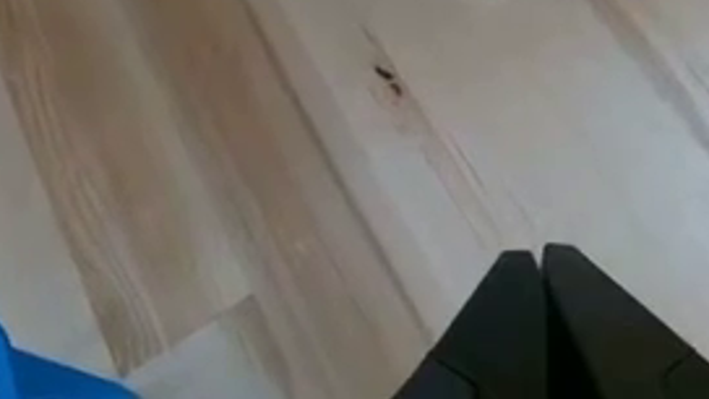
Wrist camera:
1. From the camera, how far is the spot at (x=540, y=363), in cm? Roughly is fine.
7cm
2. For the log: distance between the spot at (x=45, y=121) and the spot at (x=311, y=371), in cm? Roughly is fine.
12cm
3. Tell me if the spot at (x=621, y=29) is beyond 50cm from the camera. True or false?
false
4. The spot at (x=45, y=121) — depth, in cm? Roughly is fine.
26cm
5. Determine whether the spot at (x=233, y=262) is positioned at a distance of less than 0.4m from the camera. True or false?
true
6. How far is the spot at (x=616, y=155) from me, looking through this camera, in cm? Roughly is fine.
20cm
